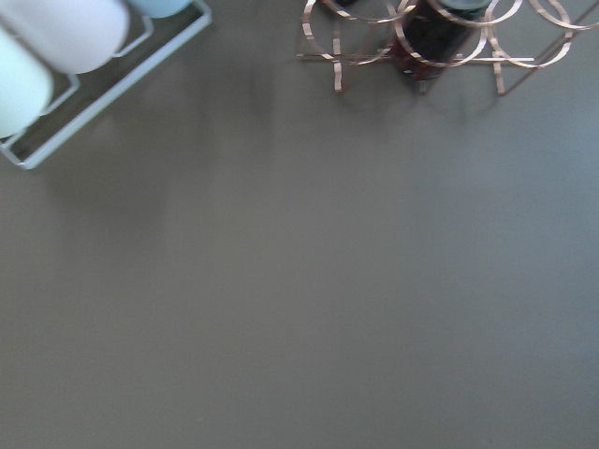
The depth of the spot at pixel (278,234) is 40 centimetres.
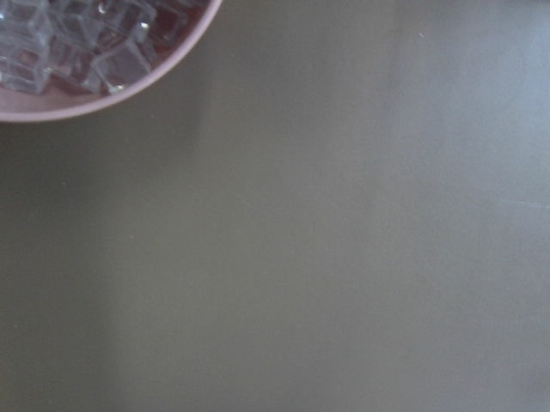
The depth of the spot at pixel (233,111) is 29 centimetres.
